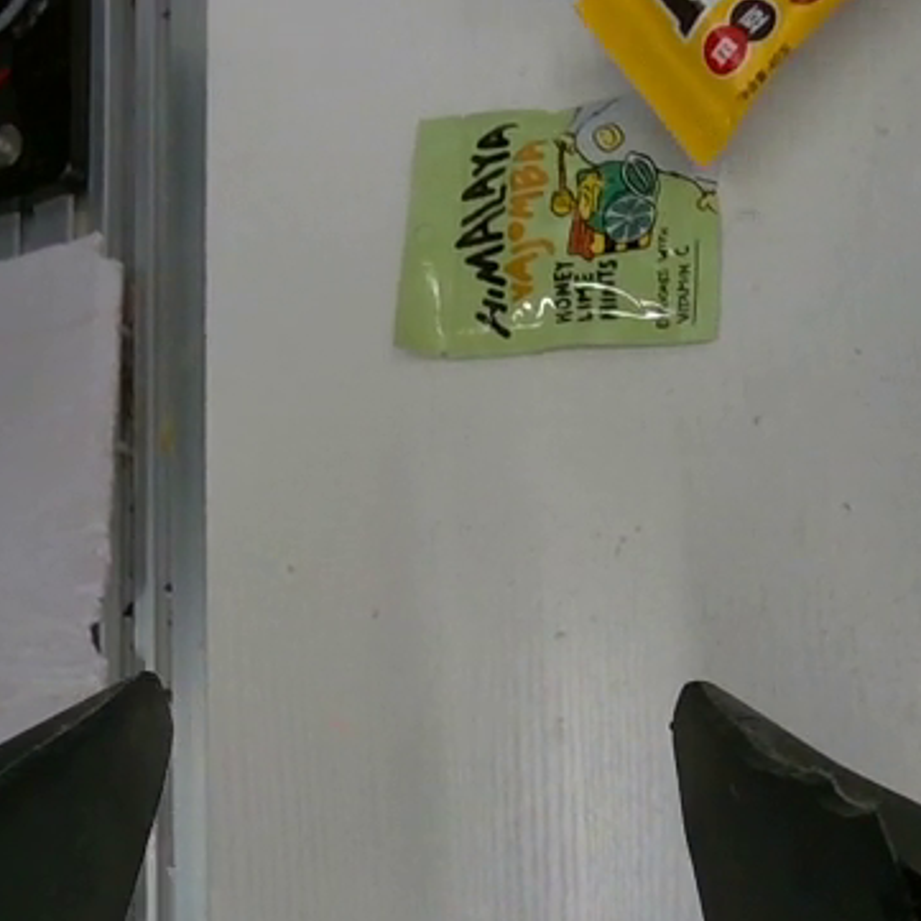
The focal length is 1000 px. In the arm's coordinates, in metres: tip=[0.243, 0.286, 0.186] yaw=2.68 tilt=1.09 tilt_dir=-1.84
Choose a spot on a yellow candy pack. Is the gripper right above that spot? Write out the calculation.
Yellow candy pack: pixel (697, 36)
Spot straight below the gripper: (632, 738)
Gap right in the image ≈ 0.033 m
Gap up in the image ≈ 0.197 m
Image right, in the arm's axes = (cos(yaw), sin(yaw)) = (cos(2.68), sin(2.68)) = (-0.895, 0.445)
Image up, in the arm's axes = (-sin(yaw), cos(yaw)) = (-0.445, -0.895)
Move = gap right * image right + gap up * image up = 0.033 * (-0.895, 0.445) + 0.197 * (-0.445, -0.895) = (-0.117, -0.162) m
New position = tip + move = (0.243, 0.286) + (-0.117, -0.162) = (0.126, 0.124) m
Length of the move = sqrt((-0.117)^2 + (-0.162)^2) = 0.200 m
Lined up (within 0.02 m)? 0.200 >= 0.02, so no
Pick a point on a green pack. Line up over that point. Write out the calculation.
Green pack: pixel (559, 228)
Spot straight below the gripper: (632, 738)
Gap right in the image ≈ -0.018 m
Gap up in the image ≈ 0.166 m
Image right, in the arm's axes = (cos(yaw), sin(yaw)) = (cos(2.68), sin(2.68)) = (-0.895, 0.445)
Image up, in the arm's axes = (-sin(yaw), cos(yaw)) = (-0.445, -0.895)
Move = gap right * image right + gap up * image up = -0.018 * (-0.895, 0.445) + 0.166 * (-0.445, -0.895) = (-0.058, -0.157) m
New position = tip + move = (0.243, 0.286) + (-0.058, -0.157) = (0.185, 0.129) m
Length of the move = sqrt((-0.058)^2 + (-0.157)^2) = 0.167 m
Lined up before moving (within 0.02 m)? 0.167 >= 0.02, so no
